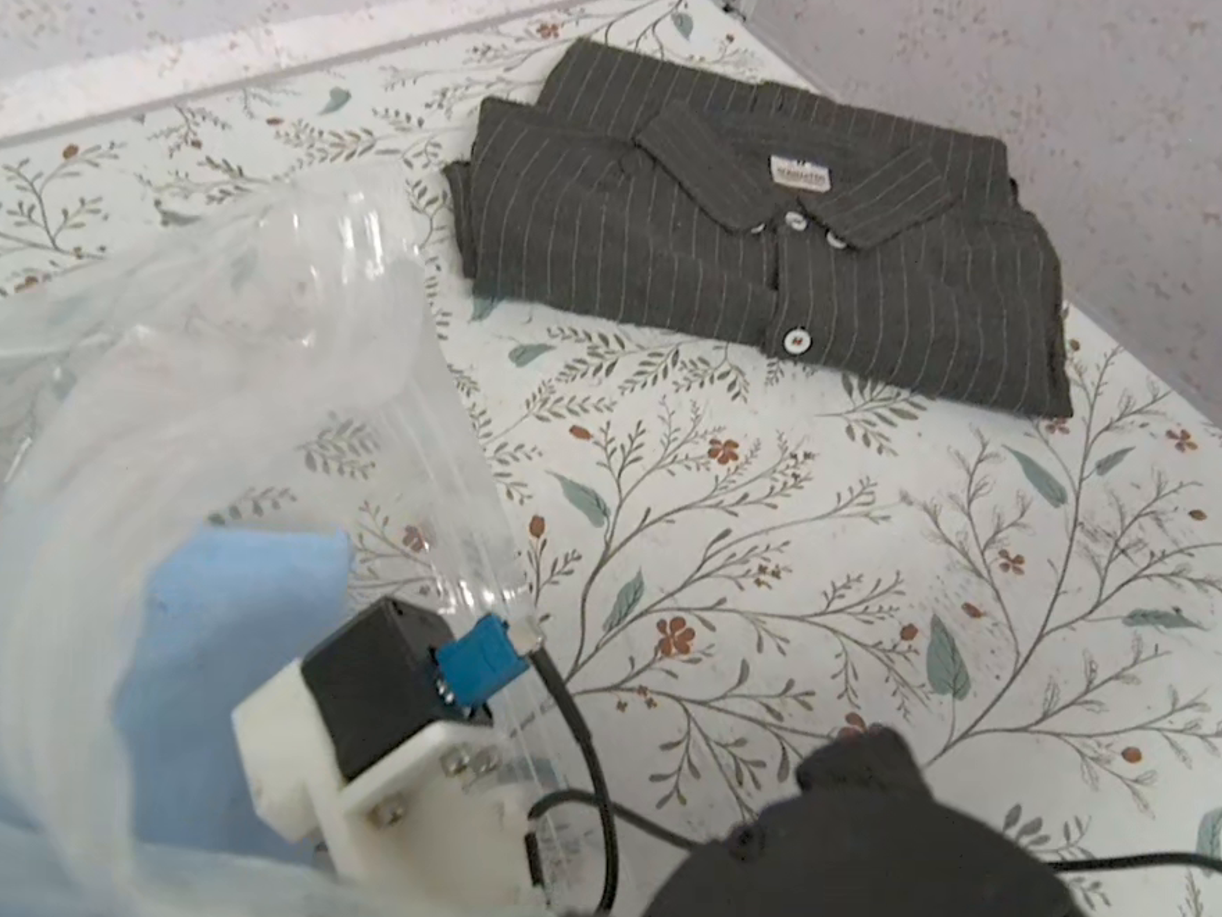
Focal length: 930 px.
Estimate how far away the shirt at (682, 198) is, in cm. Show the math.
Physical size ~ 30.2 cm
Edge pixels: (474, 150), (1060, 287)
Size in the image = sqrt((1060 - 474)**2 + (287 - 150)**2) = 602 px
Distance = focal length * physical size / size in the image = 930 * 30.2 / 602 = 46.7 cm
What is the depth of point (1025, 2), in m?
0.54
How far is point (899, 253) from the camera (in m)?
0.48
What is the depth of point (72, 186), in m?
0.46
